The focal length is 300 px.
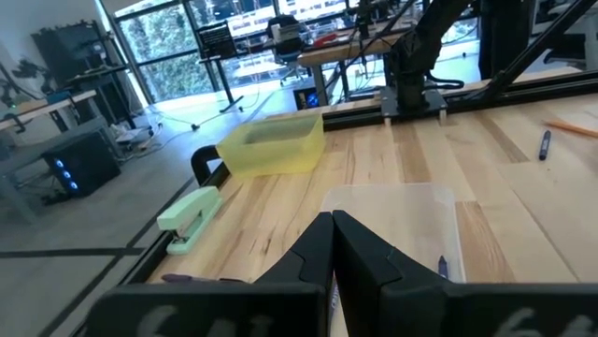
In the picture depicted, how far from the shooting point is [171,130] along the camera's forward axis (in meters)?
4.132

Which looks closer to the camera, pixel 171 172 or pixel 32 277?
pixel 32 277

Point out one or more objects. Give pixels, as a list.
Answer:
- clear bin (392,220)

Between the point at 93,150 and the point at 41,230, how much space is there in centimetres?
86.9

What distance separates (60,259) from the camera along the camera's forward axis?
200.5 centimetres

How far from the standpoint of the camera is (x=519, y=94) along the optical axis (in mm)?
570

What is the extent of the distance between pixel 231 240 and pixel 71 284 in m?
1.930

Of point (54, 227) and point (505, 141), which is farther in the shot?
point (54, 227)

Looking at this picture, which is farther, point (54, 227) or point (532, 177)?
point (54, 227)

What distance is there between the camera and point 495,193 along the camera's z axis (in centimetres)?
36.9

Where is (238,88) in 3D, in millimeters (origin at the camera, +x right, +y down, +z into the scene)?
(-948, -1240, 4522)

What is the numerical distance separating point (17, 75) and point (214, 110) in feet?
7.041

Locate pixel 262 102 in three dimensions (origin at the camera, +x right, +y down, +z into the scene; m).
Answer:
(-0.559, -0.962, 4.230)

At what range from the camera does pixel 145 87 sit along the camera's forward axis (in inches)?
183.28

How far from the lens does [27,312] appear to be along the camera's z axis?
64.04 inches

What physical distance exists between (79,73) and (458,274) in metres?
4.655

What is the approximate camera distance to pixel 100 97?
369.4 centimetres

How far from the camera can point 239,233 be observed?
16.31 inches
